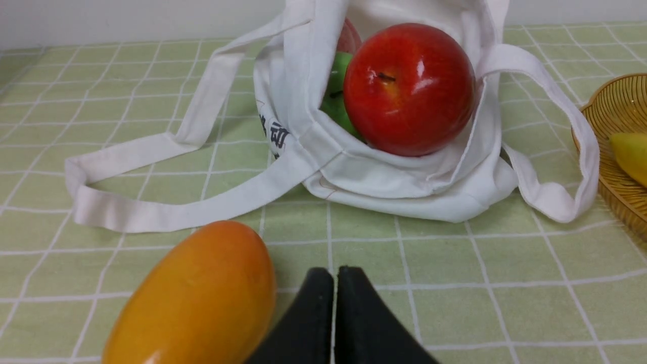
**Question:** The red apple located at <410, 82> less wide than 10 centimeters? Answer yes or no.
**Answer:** Yes.

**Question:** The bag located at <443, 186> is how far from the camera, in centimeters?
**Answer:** 28.1 centimeters.

